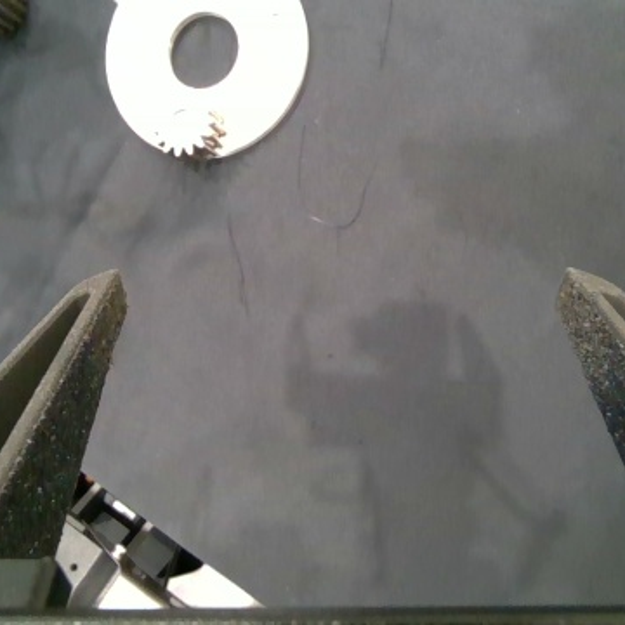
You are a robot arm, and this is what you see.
### Can I get the width of the small silvery planetary gear near (190, 136) (cm)? A rough figure will do.
3 cm

### How far from the camera would you say the small silvery planetary gear near (190, 136) is?
(A) 18 cm
(B) 35 cm
B

### Guess the length of the small silvery planetary gear near (190, 136).
(A) 9 cm
(B) 4 cm
B

